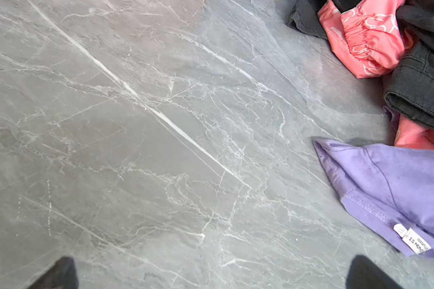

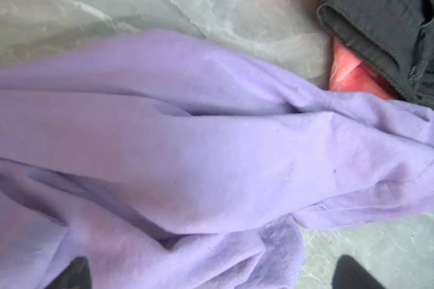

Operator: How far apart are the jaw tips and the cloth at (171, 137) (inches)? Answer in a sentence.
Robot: From the fingertips, the distance to the cloth at (171, 137) comes to 3.2 inches.
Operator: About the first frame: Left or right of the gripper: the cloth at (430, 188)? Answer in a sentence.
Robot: Relative to the gripper, the cloth at (430, 188) is on the right.
